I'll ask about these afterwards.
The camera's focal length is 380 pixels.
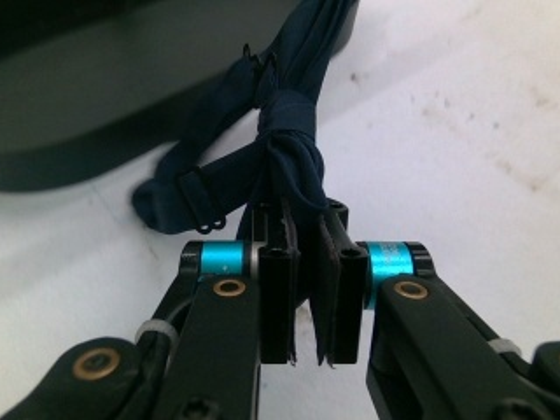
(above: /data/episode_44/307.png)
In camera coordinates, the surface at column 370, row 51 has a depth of 0.270 meters.
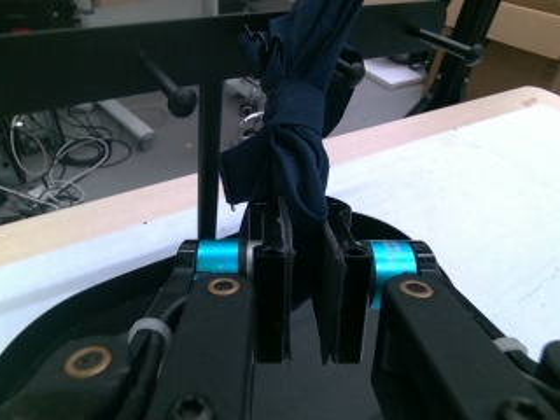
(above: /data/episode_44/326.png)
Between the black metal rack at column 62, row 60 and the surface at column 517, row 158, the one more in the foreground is the black metal rack at column 62, row 60.
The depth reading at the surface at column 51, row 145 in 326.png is 1.532 meters.
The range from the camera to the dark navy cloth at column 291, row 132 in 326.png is 0.109 meters.
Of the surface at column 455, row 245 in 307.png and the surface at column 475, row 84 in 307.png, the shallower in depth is the surface at column 455, row 245 in 307.png.
